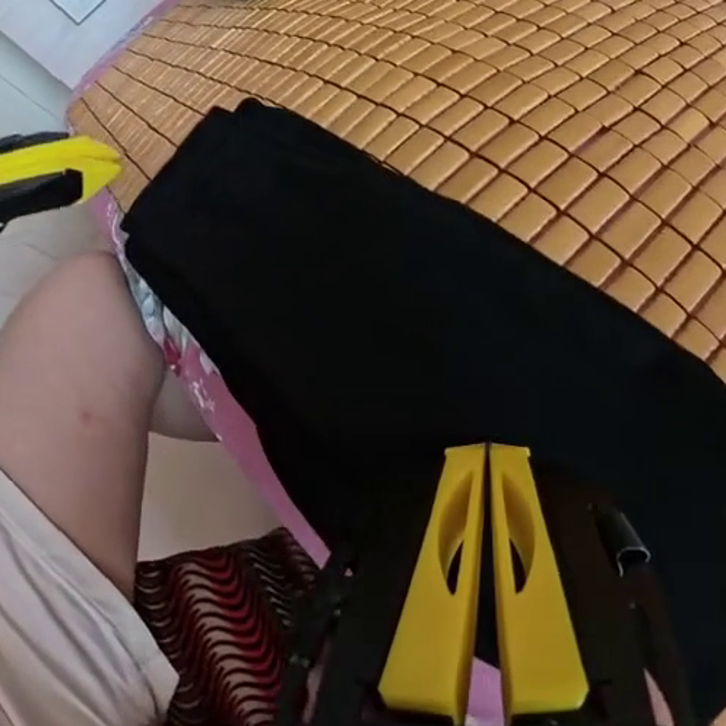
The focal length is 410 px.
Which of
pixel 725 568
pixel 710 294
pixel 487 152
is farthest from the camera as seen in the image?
pixel 487 152

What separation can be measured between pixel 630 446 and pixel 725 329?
98mm

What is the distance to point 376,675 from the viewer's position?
55mm

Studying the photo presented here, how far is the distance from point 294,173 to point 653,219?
0.818 ft

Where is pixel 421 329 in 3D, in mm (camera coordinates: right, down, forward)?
(32, -19, 228)

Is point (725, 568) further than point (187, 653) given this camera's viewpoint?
No

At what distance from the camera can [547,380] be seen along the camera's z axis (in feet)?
0.635

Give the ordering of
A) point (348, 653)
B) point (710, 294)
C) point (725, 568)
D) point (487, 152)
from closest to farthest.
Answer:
1. point (348, 653)
2. point (725, 568)
3. point (710, 294)
4. point (487, 152)

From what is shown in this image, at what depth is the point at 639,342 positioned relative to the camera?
18.3cm

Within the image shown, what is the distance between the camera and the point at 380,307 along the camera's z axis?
0.242 m

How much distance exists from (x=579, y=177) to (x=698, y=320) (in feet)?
0.387

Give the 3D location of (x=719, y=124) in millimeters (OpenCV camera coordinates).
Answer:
(245, -201, 209)

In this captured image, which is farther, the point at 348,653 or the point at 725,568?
the point at 725,568

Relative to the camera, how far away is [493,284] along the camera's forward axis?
0.221 meters

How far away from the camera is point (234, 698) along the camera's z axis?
10.83 inches

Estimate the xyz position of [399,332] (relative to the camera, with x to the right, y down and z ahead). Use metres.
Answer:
(0.020, -0.017, 0.232)

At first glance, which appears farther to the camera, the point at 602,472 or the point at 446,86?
the point at 446,86

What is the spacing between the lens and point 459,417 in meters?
0.207

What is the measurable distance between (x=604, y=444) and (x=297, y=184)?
0.268 metres

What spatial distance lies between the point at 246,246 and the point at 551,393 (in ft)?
0.756

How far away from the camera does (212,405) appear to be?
1.033 ft

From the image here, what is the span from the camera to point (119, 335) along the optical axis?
1.215 ft

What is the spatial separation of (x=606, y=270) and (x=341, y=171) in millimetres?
193
